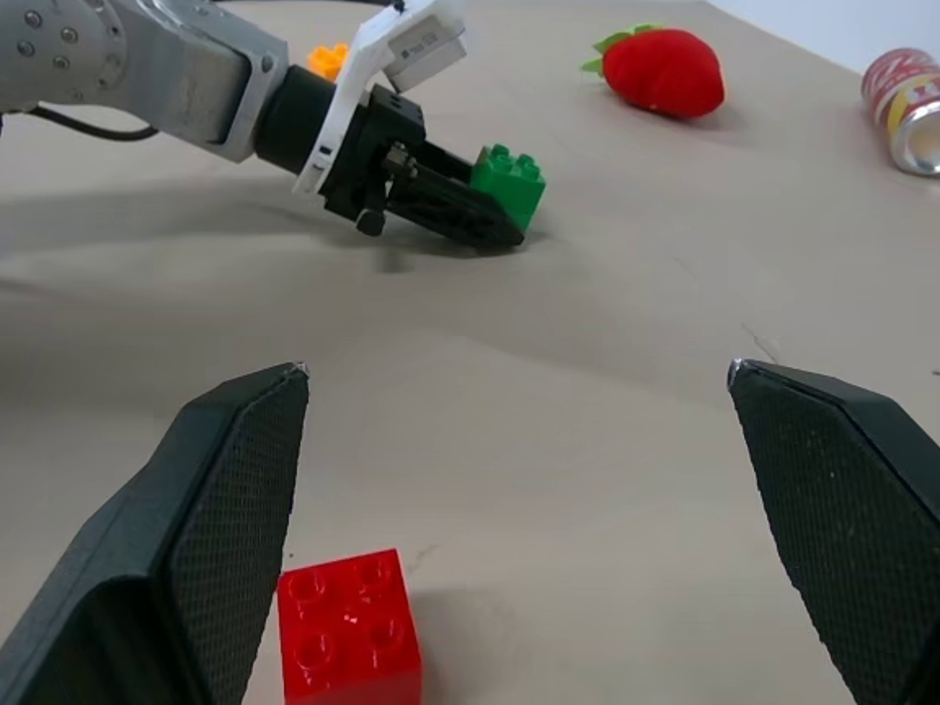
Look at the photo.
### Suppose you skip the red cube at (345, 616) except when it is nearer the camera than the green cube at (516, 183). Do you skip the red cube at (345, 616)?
No.

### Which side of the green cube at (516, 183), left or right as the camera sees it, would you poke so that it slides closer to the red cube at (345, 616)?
Right.

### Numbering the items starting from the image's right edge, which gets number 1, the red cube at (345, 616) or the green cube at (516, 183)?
The green cube.

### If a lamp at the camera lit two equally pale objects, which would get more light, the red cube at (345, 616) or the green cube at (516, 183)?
The red cube.

